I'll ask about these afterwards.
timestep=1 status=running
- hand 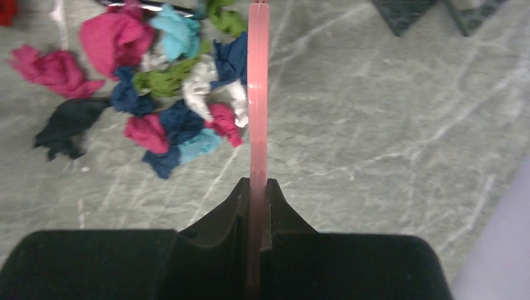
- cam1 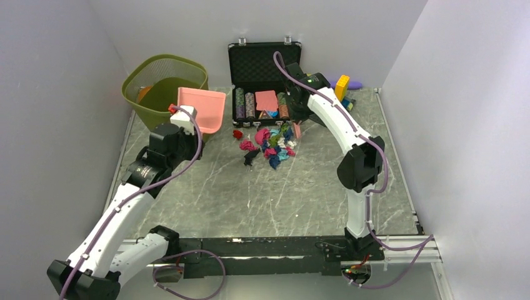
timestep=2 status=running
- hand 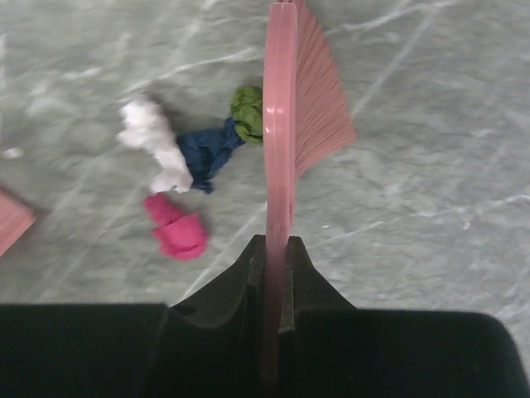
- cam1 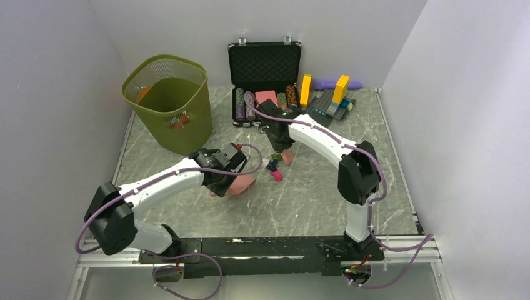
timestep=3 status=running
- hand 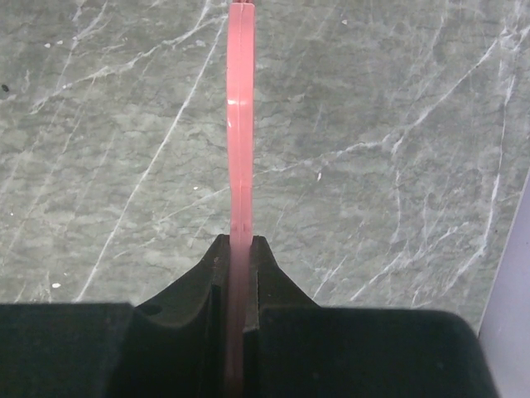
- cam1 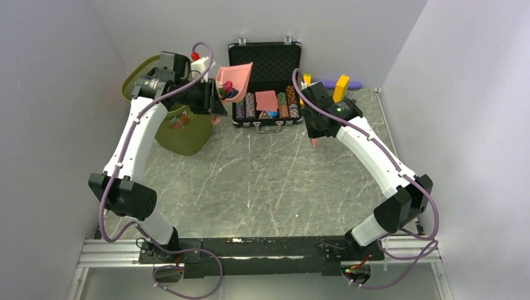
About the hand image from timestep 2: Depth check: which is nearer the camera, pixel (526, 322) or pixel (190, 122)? pixel (190, 122)
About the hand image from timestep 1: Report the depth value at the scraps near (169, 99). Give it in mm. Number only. 293
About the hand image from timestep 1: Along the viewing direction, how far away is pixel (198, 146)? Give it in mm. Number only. 298
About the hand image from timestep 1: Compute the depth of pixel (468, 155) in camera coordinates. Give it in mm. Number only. 377
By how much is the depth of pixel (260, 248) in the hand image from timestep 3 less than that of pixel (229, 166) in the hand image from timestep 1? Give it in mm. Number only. 214
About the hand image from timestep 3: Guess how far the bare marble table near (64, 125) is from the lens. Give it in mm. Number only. 323
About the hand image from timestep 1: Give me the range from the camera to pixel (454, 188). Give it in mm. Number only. 398
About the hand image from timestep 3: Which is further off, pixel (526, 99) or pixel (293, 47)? pixel (526, 99)
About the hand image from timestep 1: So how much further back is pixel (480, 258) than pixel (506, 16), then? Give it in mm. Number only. 160
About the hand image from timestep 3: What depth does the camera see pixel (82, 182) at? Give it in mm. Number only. 338
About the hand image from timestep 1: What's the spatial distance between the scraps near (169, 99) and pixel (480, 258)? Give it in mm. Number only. 562
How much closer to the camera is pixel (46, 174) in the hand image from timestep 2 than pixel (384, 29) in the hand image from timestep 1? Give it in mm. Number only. 74
